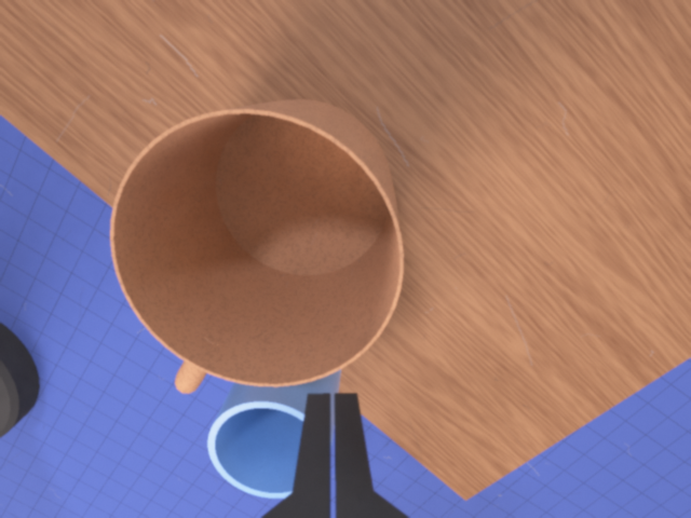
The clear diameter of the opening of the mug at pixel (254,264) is 0.09 m.
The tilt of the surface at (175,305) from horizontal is 90 deg.
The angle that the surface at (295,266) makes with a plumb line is 90 deg.
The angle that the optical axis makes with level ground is 68 deg.
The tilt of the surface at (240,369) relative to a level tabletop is 90 deg.
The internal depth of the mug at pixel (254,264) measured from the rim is 0.09 m.
